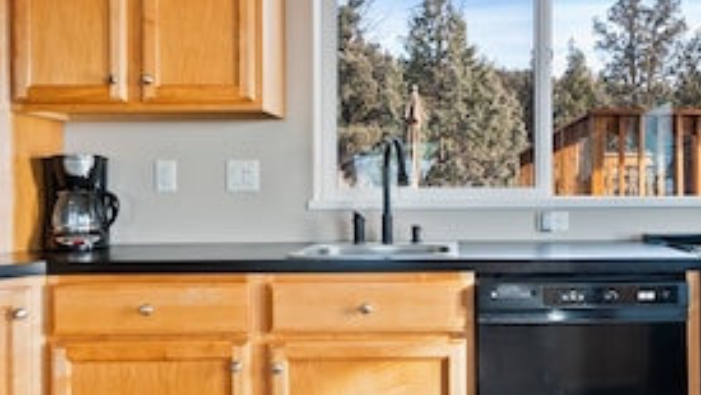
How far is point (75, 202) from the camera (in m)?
2.905
